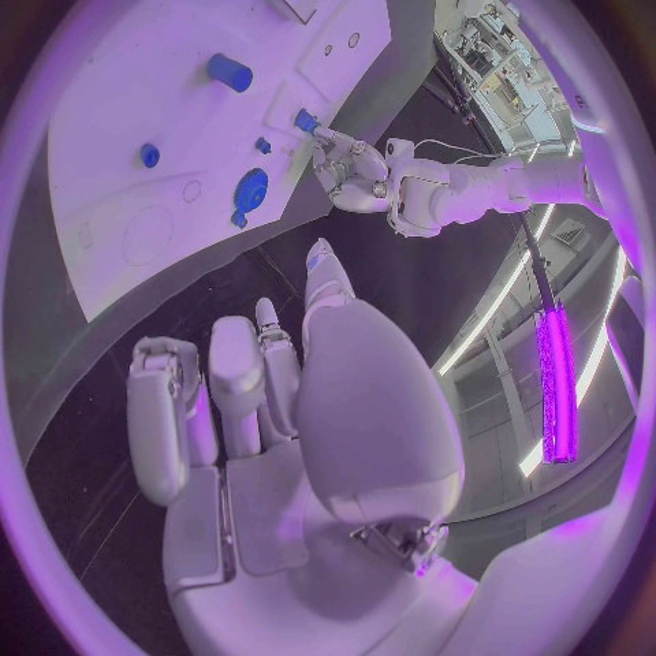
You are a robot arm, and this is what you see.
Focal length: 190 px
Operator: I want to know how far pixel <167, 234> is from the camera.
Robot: 158 mm
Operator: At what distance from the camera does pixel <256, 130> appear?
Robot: 166 mm
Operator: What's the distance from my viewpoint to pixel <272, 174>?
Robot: 261 mm
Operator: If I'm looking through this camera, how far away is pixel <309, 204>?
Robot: 497 mm
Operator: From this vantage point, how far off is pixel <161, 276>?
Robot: 189 mm
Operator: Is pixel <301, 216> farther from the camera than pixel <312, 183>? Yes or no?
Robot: yes
